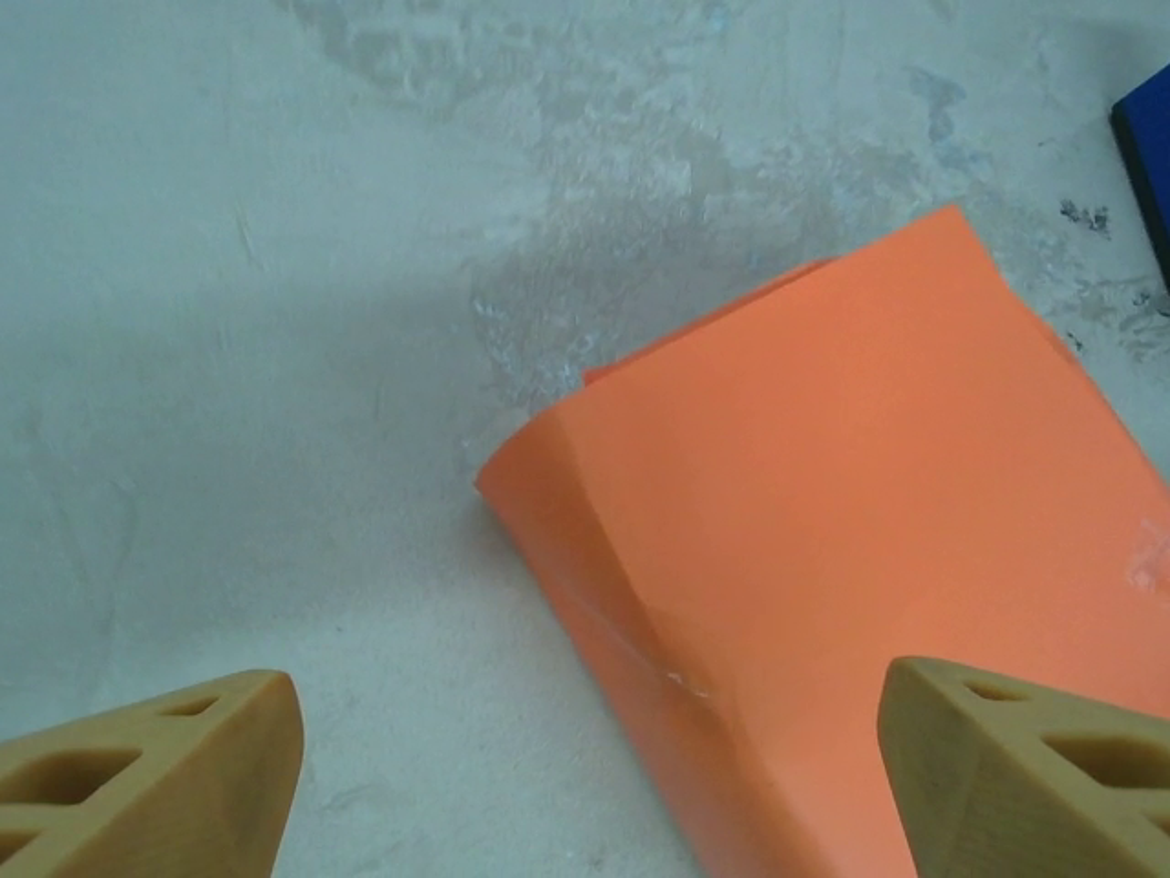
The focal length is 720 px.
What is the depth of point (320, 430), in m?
0.204
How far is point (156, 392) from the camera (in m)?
0.195
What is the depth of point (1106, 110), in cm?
36.5
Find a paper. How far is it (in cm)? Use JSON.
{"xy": [863, 471], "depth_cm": 16.3}
